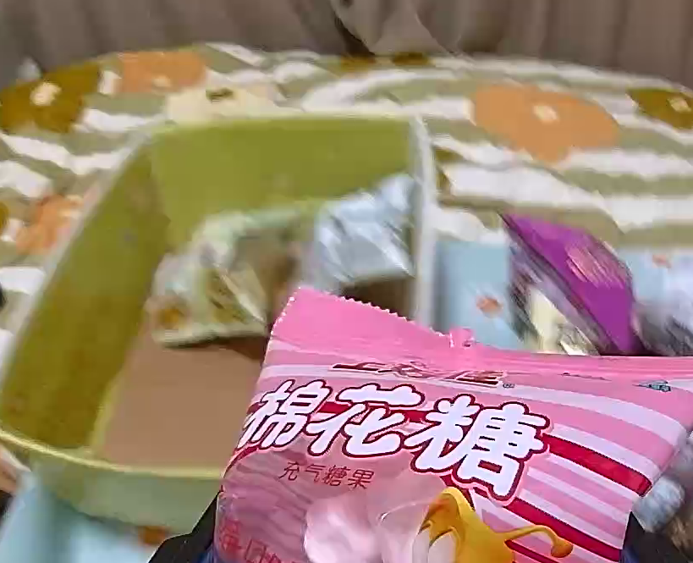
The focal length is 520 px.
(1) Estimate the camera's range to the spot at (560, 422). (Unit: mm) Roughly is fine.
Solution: 96 millimeters
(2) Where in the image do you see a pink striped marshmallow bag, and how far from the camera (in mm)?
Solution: (446, 512), 84 millimeters
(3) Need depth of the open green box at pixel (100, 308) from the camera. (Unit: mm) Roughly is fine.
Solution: 366 millimeters
